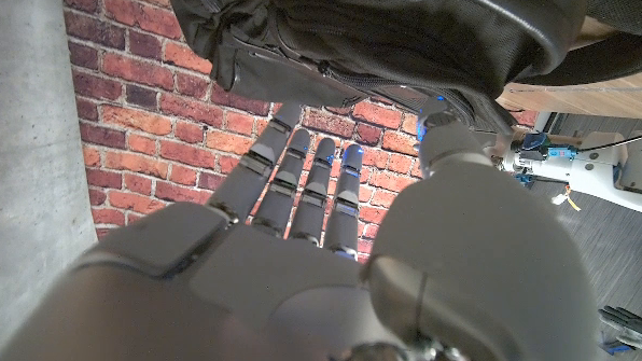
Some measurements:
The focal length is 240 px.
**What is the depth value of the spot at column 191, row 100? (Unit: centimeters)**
77.3

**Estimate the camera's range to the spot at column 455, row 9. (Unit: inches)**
6.2

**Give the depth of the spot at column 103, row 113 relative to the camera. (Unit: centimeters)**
75.9

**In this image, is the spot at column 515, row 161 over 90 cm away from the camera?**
no

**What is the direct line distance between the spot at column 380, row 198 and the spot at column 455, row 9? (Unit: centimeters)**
80.0

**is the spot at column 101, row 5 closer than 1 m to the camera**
yes

